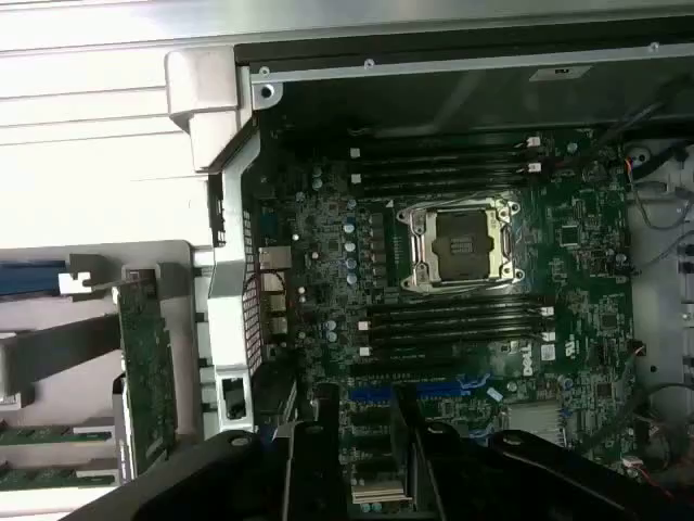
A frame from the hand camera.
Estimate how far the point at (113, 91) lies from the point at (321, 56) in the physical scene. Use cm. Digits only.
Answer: 25.6
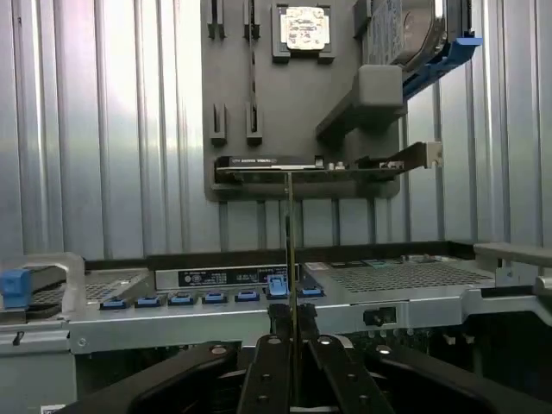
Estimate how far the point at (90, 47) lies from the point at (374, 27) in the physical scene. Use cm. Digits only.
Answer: 28.3
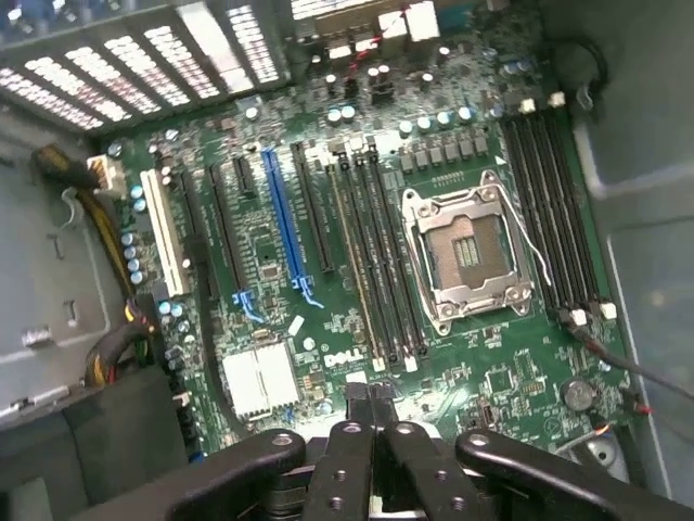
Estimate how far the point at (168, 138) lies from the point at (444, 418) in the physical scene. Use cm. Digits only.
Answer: 27.6
